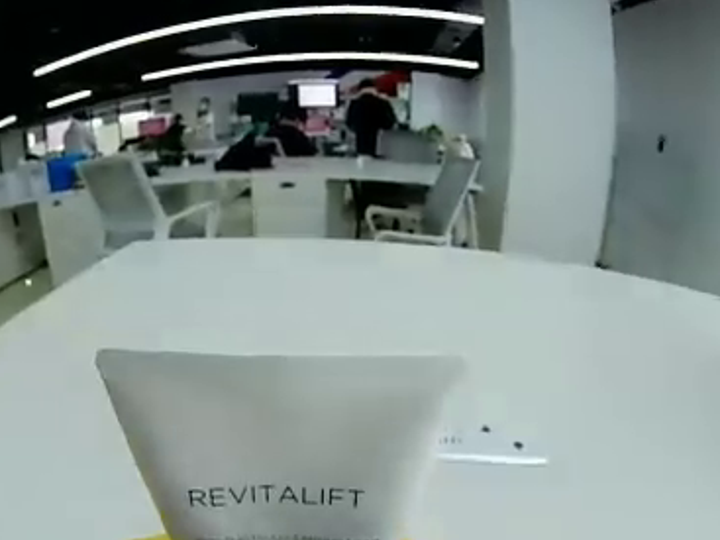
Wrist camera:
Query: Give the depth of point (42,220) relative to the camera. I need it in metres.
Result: 2.19 m
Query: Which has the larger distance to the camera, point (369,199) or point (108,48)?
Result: point (108,48)
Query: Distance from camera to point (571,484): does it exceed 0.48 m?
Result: nope
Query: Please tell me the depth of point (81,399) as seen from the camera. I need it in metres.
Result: 0.33 m
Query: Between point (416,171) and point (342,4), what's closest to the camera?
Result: point (416,171)
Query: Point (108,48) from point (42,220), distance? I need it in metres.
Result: 3.19 m
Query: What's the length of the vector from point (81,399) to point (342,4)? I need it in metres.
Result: 4.84 m
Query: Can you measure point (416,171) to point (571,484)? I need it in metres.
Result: 2.46 m
